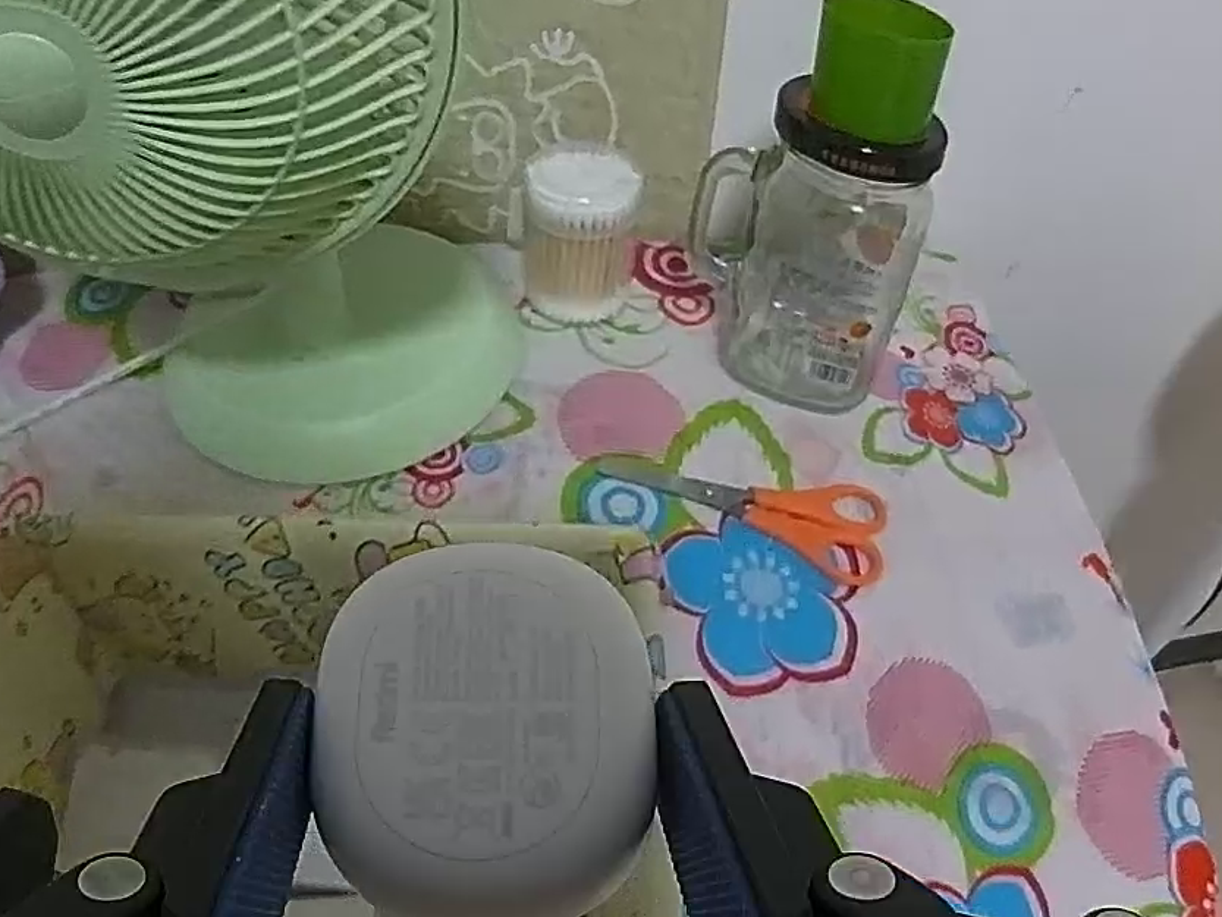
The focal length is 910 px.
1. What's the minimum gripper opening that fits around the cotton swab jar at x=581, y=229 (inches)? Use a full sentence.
From the image, the width of the cotton swab jar at x=581, y=229 is estimated at 2.0 in.
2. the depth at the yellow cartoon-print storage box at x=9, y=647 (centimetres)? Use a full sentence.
The distance from the camera to the yellow cartoon-print storage box at x=9, y=647 is 24.4 cm.
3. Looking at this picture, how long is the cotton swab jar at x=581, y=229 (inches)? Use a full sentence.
The longest visible dimension of the cotton swab jar at x=581, y=229 is 3.5 in.
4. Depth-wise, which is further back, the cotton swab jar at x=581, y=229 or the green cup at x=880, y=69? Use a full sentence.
Comparing how far the cotton swab jar at x=581, y=229 and the green cup at x=880, y=69 are from the camera, the farther is the cotton swab jar.
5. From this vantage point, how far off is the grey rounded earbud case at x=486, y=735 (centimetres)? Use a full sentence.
The grey rounded earbud case at x=486, y=735 has a depth from the camera of 10.7 cm.
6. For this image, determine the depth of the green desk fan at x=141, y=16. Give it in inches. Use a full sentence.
Looking through the camera, the green desk fan at x=141, y=16 is about 7.3 in away.
